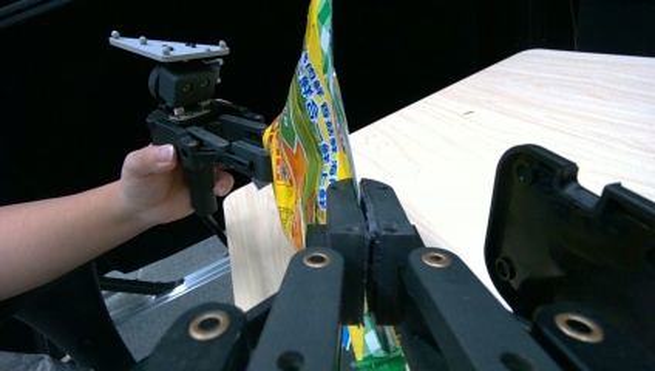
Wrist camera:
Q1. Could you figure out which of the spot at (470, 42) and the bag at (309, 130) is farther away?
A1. the spot at (470, 42)

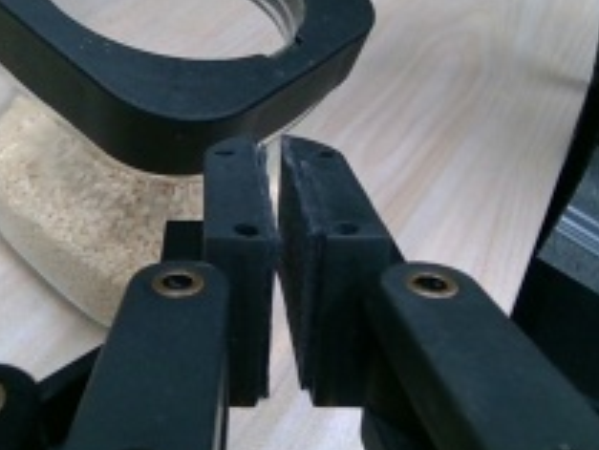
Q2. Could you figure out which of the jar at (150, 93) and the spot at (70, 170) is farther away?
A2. the spot at (70, 170)

